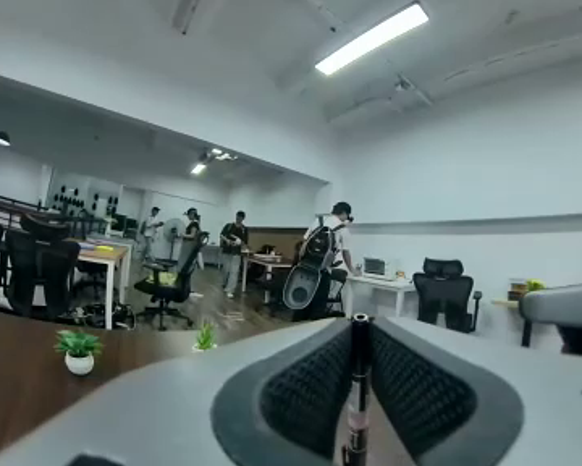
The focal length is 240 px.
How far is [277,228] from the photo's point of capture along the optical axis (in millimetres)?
5384

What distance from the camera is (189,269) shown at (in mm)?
2893

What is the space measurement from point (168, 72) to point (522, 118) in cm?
404.7

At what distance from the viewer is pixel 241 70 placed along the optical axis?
2910 millimetres

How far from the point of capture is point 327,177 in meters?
3.79

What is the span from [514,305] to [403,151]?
2285mm

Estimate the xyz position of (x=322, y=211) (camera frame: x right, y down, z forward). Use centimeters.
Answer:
(50.1, -34.8, 391.7)

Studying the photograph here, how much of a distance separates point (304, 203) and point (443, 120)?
289.2cm

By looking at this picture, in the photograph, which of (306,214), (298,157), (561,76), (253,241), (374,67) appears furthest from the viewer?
(253,241)

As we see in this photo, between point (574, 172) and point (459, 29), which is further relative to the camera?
point (459, 29)

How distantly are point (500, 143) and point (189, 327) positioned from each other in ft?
13.20

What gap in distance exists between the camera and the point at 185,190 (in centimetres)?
531.8

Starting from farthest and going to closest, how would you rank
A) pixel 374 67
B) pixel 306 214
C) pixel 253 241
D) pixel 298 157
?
pixel 253 241
pixel 306 214
pixel 298 157
pixel 374 67

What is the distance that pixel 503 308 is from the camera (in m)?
1.86

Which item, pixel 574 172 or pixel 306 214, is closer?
pixel 574 172

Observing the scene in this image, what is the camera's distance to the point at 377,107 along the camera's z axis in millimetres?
3044

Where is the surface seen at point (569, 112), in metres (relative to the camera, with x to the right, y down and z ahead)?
(2.646, -1.099, 1.175)

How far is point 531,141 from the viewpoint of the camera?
5.107 ft

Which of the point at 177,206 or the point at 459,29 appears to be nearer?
the point at 459,29

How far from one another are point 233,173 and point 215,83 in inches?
120.66

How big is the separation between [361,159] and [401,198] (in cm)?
99.3

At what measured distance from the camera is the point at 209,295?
4535mm

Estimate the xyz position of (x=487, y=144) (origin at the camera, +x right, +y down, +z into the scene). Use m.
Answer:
(2.099, -0.921, 1.952)
